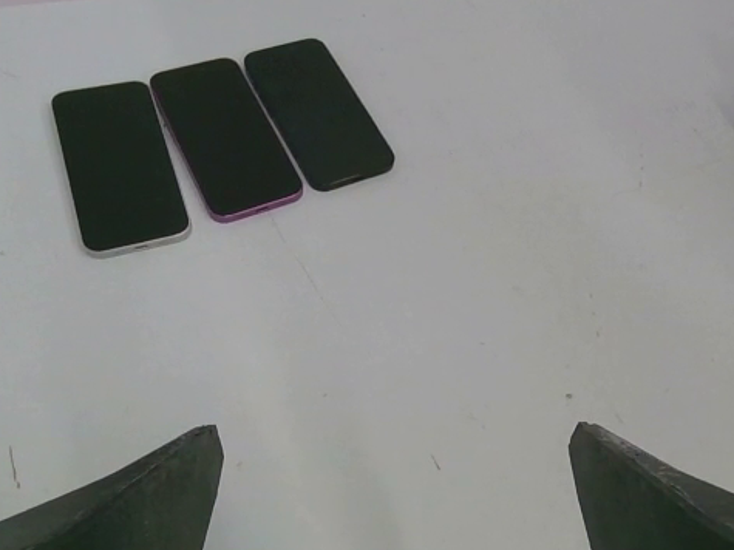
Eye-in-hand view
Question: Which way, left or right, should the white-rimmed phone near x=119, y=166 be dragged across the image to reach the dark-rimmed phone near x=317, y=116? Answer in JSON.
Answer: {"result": "right"}

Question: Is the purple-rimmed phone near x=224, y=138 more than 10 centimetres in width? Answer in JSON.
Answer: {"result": false}

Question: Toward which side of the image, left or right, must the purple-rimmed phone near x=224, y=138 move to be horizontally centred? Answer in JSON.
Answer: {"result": "right"}

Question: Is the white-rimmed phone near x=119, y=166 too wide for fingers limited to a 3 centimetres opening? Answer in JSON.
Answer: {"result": true}

